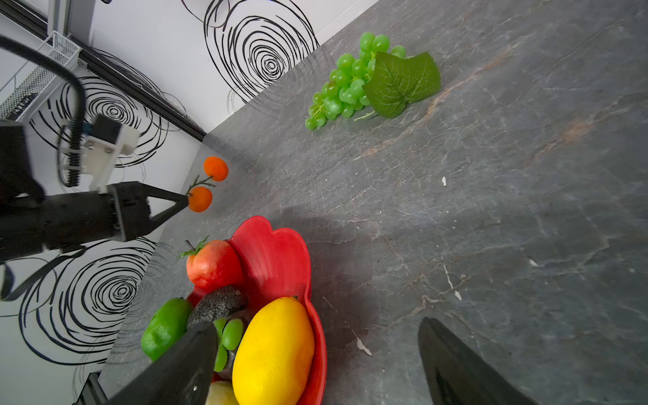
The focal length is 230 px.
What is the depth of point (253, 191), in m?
0.426
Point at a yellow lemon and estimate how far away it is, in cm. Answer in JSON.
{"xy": [275, 352], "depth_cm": 17.3}
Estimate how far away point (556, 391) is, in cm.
11.9
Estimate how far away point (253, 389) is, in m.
0.164
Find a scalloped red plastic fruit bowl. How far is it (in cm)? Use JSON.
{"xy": [273, 252], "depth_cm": 27.5}
